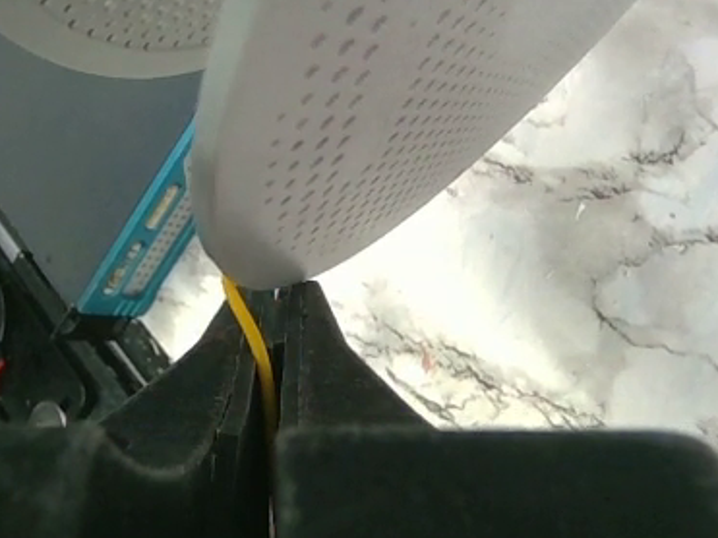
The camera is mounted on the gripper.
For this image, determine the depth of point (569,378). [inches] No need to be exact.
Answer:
Its depth is about 11 inches.
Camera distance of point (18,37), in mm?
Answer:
129 millimeters, roughly.
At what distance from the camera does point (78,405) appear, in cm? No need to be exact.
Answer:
About 39 centimeters from the camera.
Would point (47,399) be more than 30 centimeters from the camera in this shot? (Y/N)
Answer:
Y.
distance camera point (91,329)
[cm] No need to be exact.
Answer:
Looks like 37 centimeters.
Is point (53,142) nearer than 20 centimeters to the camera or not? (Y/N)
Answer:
N.
